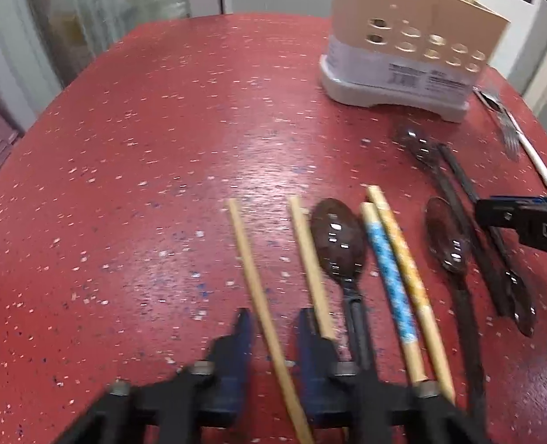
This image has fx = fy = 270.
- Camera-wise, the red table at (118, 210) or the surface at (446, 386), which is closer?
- Looks like the surface at (446, 386).
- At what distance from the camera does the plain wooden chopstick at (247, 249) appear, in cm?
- Roughly 14.6 cm from the viewpoint.
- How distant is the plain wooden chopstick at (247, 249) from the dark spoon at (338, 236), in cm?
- My estimate is 5.0 cm.
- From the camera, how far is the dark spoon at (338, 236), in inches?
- Maybe 5.7 in.
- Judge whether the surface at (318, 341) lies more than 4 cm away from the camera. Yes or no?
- Yes
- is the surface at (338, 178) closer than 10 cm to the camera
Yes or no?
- No
